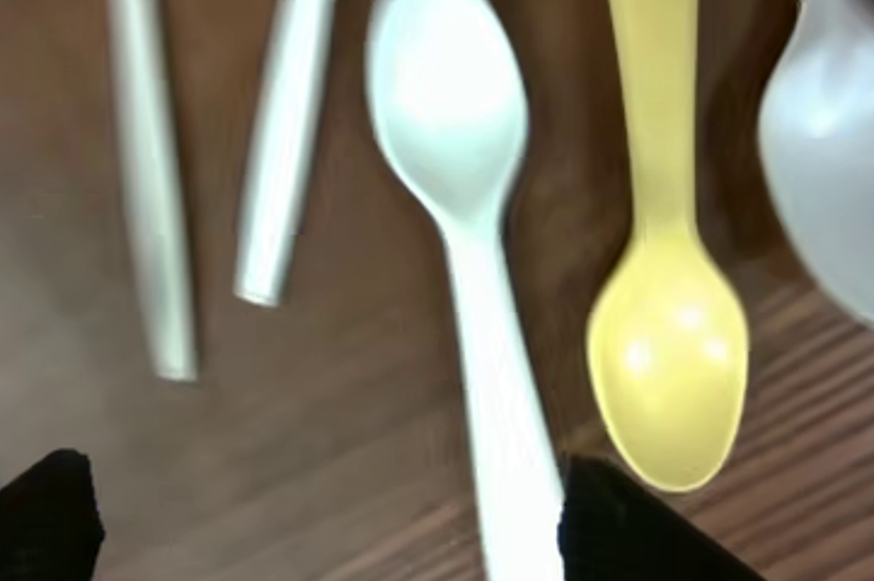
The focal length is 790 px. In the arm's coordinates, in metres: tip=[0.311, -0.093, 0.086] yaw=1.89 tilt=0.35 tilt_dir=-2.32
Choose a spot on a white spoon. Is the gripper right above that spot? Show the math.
White spoon: at (468, 231)
Where the gripper would land: (399, 297)
Offset right in the image ≈ 0.015 m
Offset up in the image ≈ 0.018 m
Image right, in the arm's axes = (cos(yaw), sin(yaw)) = (cos(1.89), sin(1.89)) = (-0.314, 0.949)
Image up, in the arm's axes = (-sin(yaw), cos(yaw)) = (-0.949, -0.314)
Move = offset right × image right + offset up × image up = 0.015 × (-0.314, 0.949) + 0.018 × (-0.949, -0.314) = (-0.022, 0.009) m
New position = tip + move = (0.311, -0.093) + (-0.022, 0.009) = (0.289, -0.084) m
Length of the move = √((-0.022)² + 0.009²) = 0.024 m
Lined up (within 0.02 m)? 0.024 ≥ 0.02, so no
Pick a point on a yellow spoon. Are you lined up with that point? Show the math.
Yellow spoon: at (662, 134)
Where the gripper would land: (399, 297)
Offset right in the image ≈ 0.055 m
Offset up in the image ≈ 0.041 m
Image right, in the arm's axes = (cos(yaw), sin(yaw)) = (cos(1.89), sin(1.89)) = (-0.314, 0.949)
Image up, in the arm's axes = (-sin(yaw), cos(yaw)) = (-0.949, -0.314)
Move = offset right × image right + offset up × image up = 0.055 × (-0.314, 0.949) + 0.041 × (-0.949, -0.314) = (-0.056, 0.039) m
New position = tip + move = (0.311, -0.093) + (-0.056, 0.039) = (0.255, -0.054) m
Length of the move = √((-0.056)² + 0.039²) = 0.068 m
Lined up (within 0.02 m)? 0.068 ≥ 0.02, so no
